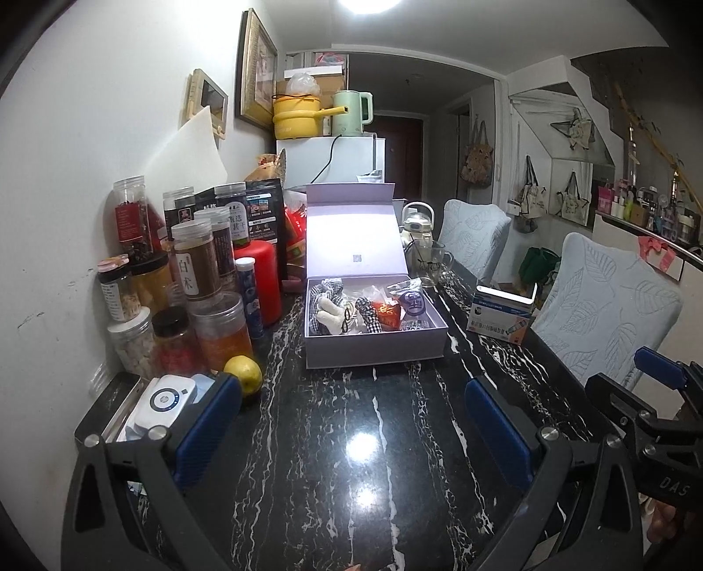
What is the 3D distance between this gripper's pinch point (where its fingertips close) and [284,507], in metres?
0.20

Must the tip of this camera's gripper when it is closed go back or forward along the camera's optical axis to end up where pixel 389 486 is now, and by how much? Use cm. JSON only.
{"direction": "forward", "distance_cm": 9.5}

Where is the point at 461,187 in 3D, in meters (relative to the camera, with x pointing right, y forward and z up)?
(1.366, 2.911, 1.342)

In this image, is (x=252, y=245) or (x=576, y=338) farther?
(x=576, y=338)

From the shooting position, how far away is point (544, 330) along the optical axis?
2.094ft

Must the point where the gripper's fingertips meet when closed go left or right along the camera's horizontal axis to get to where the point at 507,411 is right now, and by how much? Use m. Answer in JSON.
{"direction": "right", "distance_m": 0.056}

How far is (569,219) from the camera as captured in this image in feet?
5.90

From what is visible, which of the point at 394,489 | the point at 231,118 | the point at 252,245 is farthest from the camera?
the point at 231,118

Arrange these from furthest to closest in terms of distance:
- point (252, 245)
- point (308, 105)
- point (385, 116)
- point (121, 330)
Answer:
1. point (385, 116)
2. point (308, 105)
3. point (252, 245)
4. point (121, 330)

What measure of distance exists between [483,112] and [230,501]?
2.83 metres

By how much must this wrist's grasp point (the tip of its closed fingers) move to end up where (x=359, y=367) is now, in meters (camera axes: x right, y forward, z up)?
(0.014, 0.273, -0.074)

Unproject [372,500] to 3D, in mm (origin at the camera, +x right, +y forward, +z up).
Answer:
(23, 212, -202)

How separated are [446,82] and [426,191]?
1996mm

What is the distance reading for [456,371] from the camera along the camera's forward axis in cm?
38.6

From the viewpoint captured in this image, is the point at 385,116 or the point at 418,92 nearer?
the point at 418,92

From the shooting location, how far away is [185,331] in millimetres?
329

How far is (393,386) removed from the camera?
365 millimetres

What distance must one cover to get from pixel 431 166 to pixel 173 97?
381.5 cm

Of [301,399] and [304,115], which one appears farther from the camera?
[304,115]

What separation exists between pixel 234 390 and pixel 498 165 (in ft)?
7.66

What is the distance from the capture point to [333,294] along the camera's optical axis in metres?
0.48

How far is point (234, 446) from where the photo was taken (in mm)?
263

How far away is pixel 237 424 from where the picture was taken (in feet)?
0.96

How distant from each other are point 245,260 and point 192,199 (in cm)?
14.7

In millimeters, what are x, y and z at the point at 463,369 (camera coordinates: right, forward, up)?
(181, 393, -115)

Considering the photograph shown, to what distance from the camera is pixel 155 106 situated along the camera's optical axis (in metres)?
0.33

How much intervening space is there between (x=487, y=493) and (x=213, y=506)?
0.934 ft
